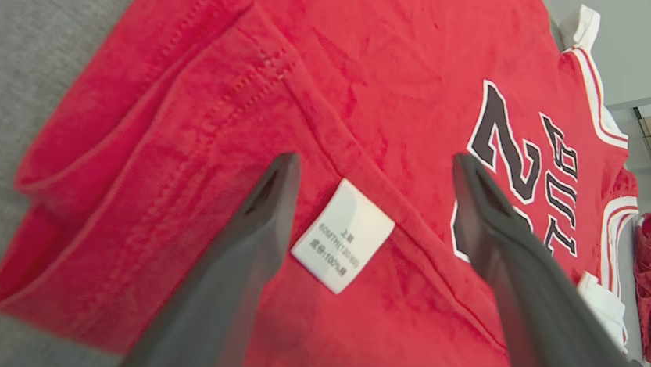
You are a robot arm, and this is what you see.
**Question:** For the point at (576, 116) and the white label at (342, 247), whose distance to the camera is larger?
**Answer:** the point at (576, 116)

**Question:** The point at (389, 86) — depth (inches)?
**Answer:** 5.6 inches

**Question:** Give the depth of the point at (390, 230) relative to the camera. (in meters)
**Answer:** 0.134 meters

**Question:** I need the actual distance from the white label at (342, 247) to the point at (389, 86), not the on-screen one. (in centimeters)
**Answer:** 6.3 centimeters

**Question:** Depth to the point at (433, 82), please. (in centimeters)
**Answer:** 15.8 centimeters

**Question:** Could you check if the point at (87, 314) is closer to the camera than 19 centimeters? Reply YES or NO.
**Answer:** YES

